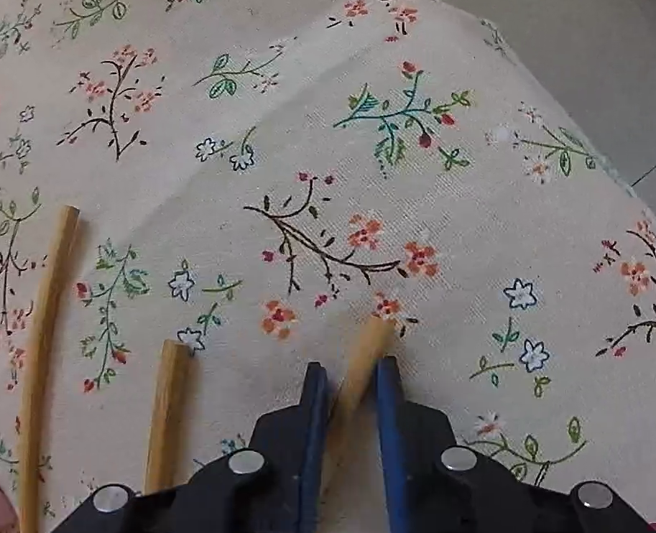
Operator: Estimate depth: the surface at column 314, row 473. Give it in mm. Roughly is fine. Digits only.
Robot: 82
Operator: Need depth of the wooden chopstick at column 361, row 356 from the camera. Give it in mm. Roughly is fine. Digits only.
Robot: 124
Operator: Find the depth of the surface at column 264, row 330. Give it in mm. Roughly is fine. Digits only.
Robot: 132
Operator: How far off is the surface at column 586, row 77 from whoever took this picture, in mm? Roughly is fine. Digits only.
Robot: 395
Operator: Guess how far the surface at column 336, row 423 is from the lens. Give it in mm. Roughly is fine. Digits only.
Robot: 123
